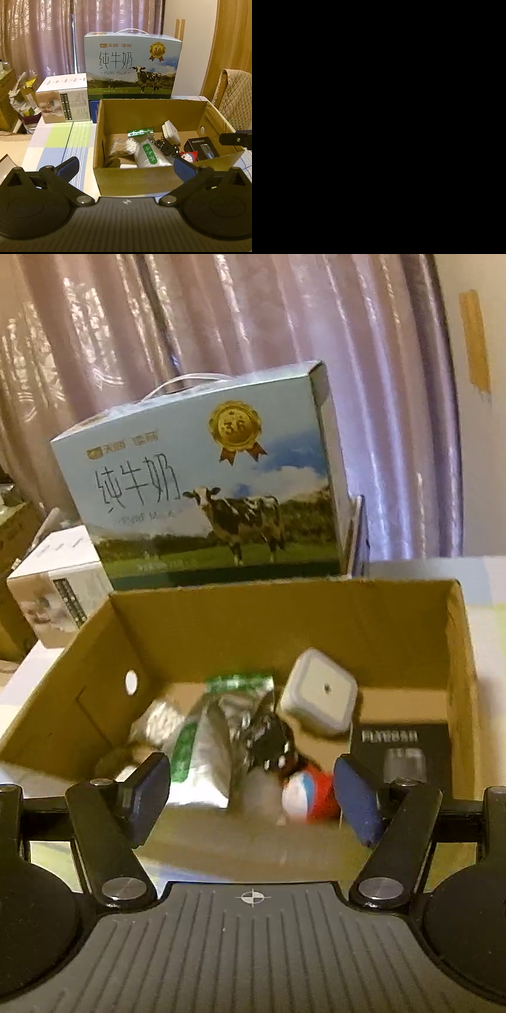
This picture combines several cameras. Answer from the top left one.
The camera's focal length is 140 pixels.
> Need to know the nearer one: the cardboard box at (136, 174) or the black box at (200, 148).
The cardboard box.
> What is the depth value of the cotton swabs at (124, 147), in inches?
14.1 inches.
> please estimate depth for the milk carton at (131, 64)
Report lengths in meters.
0.371 meters.
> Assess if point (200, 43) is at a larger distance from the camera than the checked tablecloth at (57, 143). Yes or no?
Yes.
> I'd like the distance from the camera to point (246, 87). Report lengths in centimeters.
60.2 centimeters.
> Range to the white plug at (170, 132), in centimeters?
39.3 centimeters.
